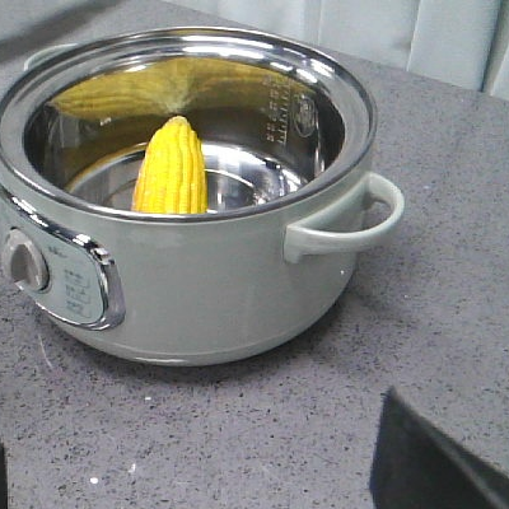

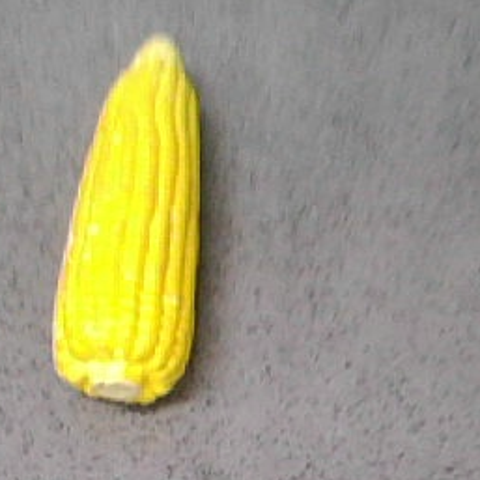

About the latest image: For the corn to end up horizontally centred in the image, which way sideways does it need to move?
right
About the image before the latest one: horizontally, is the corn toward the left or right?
left
